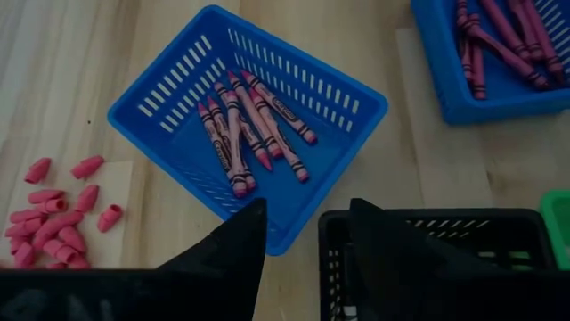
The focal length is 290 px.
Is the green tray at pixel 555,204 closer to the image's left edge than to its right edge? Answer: No.
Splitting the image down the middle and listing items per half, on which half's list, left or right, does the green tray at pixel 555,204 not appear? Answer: Left.
